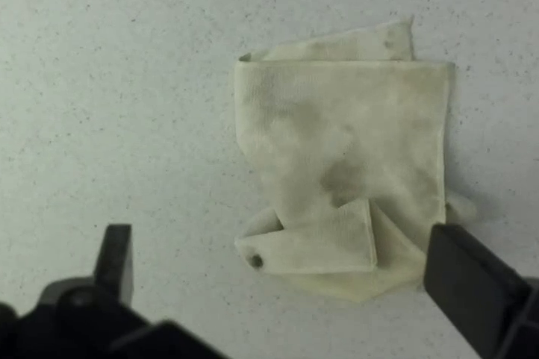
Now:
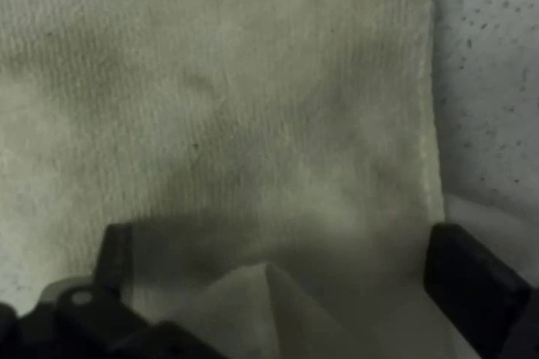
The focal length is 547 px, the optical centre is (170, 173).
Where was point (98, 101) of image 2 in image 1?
[307, 130]
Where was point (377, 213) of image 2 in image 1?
[414, 189]
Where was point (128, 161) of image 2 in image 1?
[314, 155]
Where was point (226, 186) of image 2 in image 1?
[352, 171]
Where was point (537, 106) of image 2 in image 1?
[487, 151]
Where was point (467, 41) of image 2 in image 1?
[460, 122]
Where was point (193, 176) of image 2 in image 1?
[339, 165]
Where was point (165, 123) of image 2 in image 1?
[332, 142]
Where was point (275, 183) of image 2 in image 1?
[372, 171]
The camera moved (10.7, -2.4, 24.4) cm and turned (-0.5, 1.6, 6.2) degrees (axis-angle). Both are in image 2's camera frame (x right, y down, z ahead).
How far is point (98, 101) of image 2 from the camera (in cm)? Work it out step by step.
In image 1: (307, 130)
Lens distortion: small
Corrected for the turn = (307, 130) rotated by (0.5, -1.6, -6.2) degrees = (285, 112)
Parallax in x = 285 - 98 = 187 px
Pixels from centre = 285 - 170 = 115 px
Depth = (focal length * move right - pixels from centre * move ahead) / parallax = (547 * 10.7 - 115 * 24.4) / 187 = (5852.9 - 2806) / 187 = 3046.9 / 187 = 16.3 cm
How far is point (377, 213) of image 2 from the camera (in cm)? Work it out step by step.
In image 1: (414, 189)
Lens distortion: small
Corrected for the turn = (414, 189) rotated by (0.5, -1.6, -6.2) degrees = (396, 159)
Parallax in y = 159 - 213 = -54 px
Pixels from centre = 159 - 173 = -14 px
Depth = (focal length * move down - pixels from centre * move ahead) / parallax = (547 * (-2.4) - (-14) * 24.4) / (-54) = (-1312.8 - (-341.6)) / (-54) = -971.2 / (-54) = 18.0 cm
